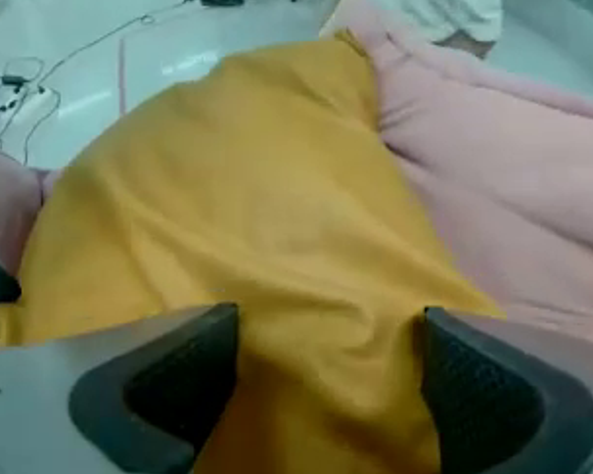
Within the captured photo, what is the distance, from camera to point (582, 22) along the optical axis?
894 mm

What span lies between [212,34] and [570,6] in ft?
6.476

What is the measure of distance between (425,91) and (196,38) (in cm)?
143.9

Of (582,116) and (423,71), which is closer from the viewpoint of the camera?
(582,116)

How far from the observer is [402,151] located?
0.631ft

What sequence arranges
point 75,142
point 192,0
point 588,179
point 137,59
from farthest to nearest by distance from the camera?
point 192,0 → point 137,59 → point 75,142 → point 588,179

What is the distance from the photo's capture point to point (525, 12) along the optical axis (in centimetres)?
115.3

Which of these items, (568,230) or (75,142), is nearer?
(568,230)

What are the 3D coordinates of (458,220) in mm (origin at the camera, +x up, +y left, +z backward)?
(7, -95, -161)

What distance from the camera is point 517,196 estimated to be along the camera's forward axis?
0.139 m

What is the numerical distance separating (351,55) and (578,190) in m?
0.204

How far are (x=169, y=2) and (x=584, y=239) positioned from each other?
2110 mm

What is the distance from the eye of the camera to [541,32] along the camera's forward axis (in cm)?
114.4

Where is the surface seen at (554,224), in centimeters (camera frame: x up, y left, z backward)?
(0.0, -13.3, -12.4)

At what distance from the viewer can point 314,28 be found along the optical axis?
3.882 ft

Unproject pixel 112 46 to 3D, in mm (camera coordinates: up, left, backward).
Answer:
(947, 1011, -1231)

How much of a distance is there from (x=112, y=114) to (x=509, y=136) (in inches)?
51.36

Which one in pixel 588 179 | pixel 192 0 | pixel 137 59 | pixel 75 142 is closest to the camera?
pixel 588 179

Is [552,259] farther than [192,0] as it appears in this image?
No

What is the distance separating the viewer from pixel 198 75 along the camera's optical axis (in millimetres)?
1082

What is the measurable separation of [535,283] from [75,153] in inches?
51.42

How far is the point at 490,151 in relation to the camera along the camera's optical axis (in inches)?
5.99

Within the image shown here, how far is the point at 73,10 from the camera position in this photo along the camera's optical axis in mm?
1501
